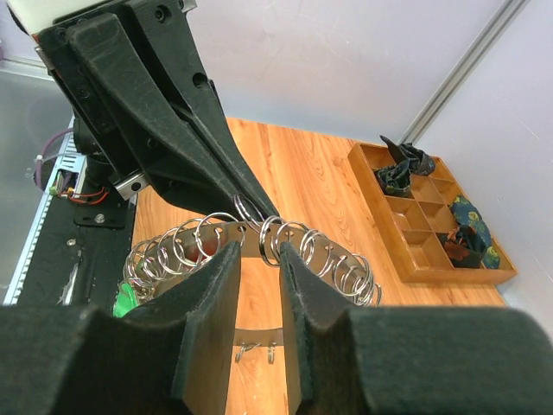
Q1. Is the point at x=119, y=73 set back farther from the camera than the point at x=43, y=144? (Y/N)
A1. N

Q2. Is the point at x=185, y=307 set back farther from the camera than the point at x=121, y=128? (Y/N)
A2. N

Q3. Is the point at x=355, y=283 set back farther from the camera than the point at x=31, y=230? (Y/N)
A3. N

